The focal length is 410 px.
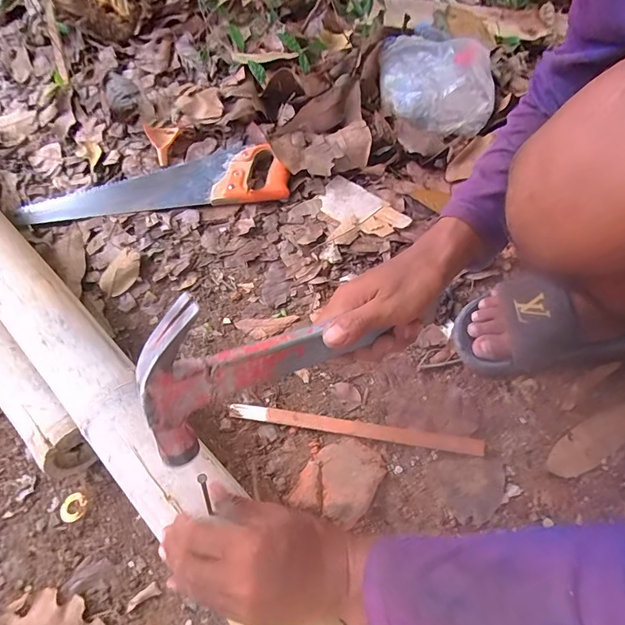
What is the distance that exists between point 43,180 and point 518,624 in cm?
87.5

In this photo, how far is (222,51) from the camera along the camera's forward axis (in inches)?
29.87

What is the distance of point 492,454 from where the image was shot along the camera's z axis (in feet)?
1.585

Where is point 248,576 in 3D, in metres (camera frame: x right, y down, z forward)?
(-0.045, 0.185, 0.289)

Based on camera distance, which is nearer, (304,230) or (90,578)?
(90,578)

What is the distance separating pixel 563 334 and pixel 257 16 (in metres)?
0.777

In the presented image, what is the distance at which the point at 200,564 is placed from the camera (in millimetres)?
298

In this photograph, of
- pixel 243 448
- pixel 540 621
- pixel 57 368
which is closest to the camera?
pixel 540 621

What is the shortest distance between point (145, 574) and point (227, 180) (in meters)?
0.545

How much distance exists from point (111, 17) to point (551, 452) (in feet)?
3.366

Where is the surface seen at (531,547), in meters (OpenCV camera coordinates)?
(0.150, 0.161, 0.281)

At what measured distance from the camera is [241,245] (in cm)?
64.1

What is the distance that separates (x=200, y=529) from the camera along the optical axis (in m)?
0.311

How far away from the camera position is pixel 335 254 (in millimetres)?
609

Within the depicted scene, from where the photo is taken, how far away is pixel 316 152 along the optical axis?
2.202 feet

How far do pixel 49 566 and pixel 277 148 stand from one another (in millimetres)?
632

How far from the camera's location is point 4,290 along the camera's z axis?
1.581ft

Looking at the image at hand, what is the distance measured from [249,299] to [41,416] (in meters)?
0.286

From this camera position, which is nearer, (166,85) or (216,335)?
(216,335)

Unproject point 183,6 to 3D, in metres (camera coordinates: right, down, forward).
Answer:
(-0.249, -0.588, 0.790)

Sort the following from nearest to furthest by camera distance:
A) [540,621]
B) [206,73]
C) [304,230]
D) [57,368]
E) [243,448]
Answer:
[540,621] < [57,368] < [243,448] < [304,230] < [206,73]

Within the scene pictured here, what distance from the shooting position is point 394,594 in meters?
0.292

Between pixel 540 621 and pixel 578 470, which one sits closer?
pixel 540 621
